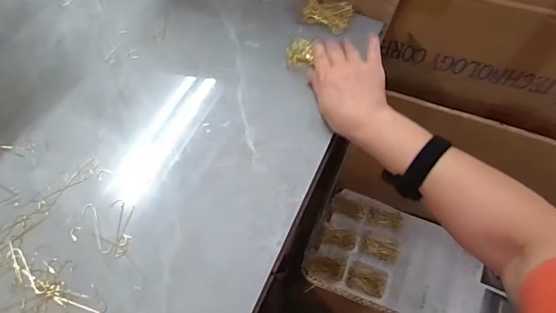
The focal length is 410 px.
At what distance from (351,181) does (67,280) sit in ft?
2.261

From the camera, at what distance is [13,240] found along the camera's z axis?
16.88 inches

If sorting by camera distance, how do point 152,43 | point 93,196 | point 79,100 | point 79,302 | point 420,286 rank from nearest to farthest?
point 79,302
point 93,196
point 79,100
point 152,43
point 420,286

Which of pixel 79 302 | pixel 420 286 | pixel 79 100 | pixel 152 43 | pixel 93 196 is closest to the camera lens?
pixel 79 302

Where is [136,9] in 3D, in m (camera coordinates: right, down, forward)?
(-0.219, -0.227, 0.617)

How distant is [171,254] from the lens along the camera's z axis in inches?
17.21

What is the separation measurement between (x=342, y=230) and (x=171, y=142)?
515 millimetres

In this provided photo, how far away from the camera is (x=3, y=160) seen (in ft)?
1.552

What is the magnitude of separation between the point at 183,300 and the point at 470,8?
1.952 feet

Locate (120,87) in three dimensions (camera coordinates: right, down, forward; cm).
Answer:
(-21.5, -9.4, 54.4)

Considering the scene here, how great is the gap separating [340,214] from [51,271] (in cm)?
65.9

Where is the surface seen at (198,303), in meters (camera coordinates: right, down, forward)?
(-0.082, 0.151, 0.414)

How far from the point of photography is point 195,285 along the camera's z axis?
1.389 feet

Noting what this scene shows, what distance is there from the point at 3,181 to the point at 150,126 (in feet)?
0.600

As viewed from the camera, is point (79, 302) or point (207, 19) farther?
point (207, 19)

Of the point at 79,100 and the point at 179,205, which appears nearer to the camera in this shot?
the point at 179,205

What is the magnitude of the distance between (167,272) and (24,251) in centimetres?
15.9

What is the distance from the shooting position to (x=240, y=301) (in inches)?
16.57

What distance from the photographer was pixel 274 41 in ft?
1.977

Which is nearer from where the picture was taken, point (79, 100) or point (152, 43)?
point (79, 100)

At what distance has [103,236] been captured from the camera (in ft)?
1.435

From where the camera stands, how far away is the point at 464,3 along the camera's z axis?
654 mm

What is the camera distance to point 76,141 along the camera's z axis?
49.5 cm
